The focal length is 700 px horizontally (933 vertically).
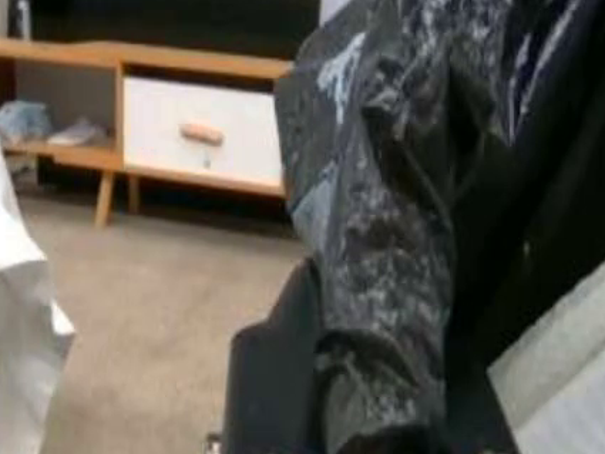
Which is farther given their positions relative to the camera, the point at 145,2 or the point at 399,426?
the point at 145,2

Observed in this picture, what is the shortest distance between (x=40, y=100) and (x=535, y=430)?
2317mm

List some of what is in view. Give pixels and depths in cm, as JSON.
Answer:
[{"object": "black bag liner", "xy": [594, 90], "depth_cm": 16.1}]

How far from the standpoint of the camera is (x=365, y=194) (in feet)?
0.381

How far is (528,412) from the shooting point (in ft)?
0.458

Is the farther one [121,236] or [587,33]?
[121,236]

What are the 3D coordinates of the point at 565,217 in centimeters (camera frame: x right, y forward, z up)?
(6.1, 16.4, 0.1)

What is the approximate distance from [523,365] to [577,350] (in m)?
0.011

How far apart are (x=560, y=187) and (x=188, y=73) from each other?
1842mm

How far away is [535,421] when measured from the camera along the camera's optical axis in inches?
5.46

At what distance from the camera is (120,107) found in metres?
1.971

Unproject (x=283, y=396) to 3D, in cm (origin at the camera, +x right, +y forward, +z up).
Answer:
(-0.3, 10.7, -2.0)

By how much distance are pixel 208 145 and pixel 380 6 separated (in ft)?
5.967

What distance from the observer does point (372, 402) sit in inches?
3.87

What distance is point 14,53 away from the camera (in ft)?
6.544

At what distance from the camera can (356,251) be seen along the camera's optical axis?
11.1 cm

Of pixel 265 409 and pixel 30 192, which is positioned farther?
pixel 30 192

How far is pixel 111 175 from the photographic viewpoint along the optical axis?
2073mm
